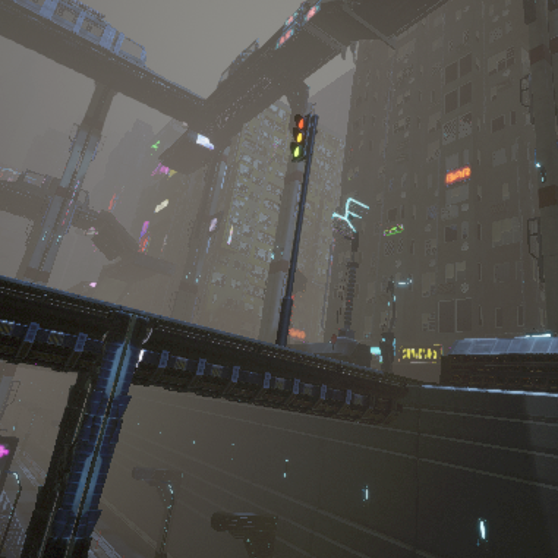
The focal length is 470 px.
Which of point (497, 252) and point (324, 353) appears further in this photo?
point (497, 252)

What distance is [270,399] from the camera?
714 inches

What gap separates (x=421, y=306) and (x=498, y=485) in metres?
20.2

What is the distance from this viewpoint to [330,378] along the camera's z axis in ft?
63.0

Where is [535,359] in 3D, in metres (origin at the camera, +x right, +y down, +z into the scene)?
(9.56, 2.87, 17.94)

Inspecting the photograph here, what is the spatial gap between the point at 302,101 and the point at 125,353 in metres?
37.5

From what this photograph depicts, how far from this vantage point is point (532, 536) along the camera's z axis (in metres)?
16.4

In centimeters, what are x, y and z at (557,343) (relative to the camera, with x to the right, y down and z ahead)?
(1025, 225, 1764)

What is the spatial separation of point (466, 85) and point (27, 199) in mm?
52326

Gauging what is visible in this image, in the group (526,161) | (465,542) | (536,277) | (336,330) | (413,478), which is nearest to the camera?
(465,542)

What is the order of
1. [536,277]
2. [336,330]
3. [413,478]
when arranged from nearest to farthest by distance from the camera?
[413,478]
[536,277]
[336,330]

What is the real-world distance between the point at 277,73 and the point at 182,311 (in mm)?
28631

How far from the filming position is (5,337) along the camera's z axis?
1339cm

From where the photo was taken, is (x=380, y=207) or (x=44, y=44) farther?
(x=44, y=44)

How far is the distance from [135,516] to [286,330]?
1238 inches

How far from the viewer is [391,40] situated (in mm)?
35010

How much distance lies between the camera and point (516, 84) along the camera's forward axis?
34.0 m

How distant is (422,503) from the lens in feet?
65.6

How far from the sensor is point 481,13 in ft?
126

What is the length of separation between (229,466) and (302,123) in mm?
22638

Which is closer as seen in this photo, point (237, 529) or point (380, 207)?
point (237, 529)

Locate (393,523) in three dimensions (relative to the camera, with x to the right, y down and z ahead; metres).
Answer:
(4.73, 9.86, 20.90)

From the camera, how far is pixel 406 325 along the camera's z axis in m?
36.0
